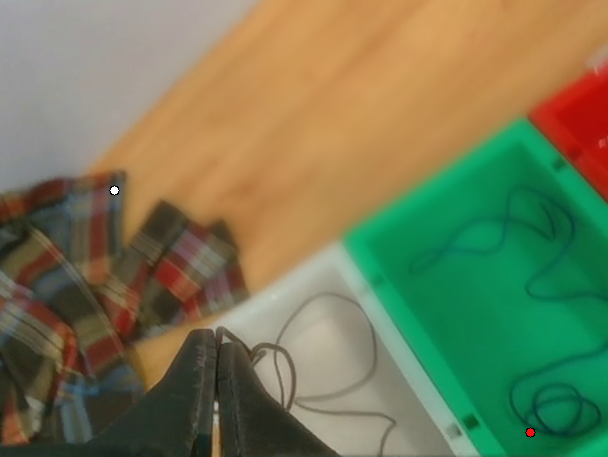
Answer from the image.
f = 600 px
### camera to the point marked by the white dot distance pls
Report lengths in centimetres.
51.7

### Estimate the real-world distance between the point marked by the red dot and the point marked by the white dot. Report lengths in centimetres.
37.0

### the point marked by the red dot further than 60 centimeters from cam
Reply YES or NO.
NO

